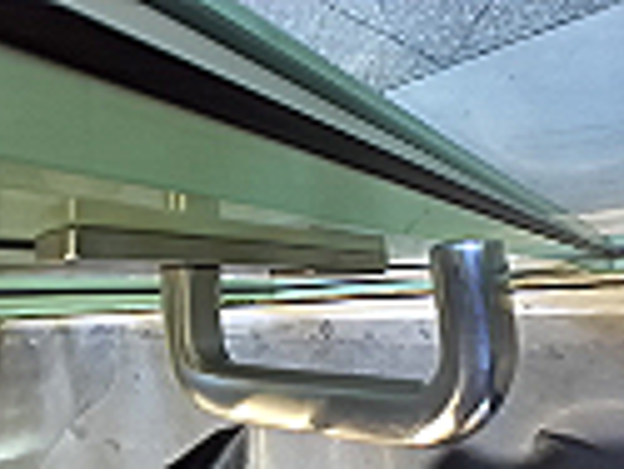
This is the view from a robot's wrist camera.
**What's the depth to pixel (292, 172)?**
133 millimeters.

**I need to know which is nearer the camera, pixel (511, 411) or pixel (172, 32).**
Pixel (172, 32).

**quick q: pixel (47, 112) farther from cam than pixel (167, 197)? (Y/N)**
N.

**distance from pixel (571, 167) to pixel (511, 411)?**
615 millimeters.

